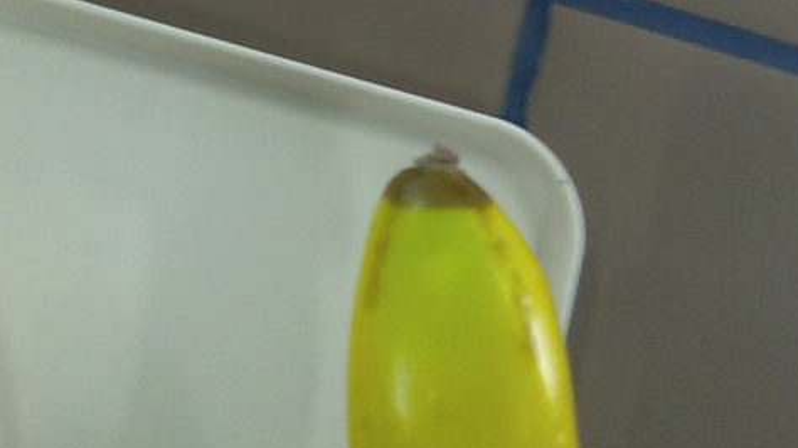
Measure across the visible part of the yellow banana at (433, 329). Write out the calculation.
Real size: about 4.1 cm
Opposite edges: (352, 329), (559, 329)
Apparent size = 559 - 352 = 207 px
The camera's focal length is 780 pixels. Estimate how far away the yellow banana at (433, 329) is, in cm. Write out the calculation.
Distance from the camera = focal length * real size / apparent size = 780 * 4.1 / 207 = 15.4 cm
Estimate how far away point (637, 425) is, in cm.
24.7
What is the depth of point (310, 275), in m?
0.235
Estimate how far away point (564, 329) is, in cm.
23.8
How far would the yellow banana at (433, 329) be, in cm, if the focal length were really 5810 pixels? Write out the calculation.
Distance from the camera = focal length * real size / apparent size = 5810 * 4.1 / 207 = 115.1 cm
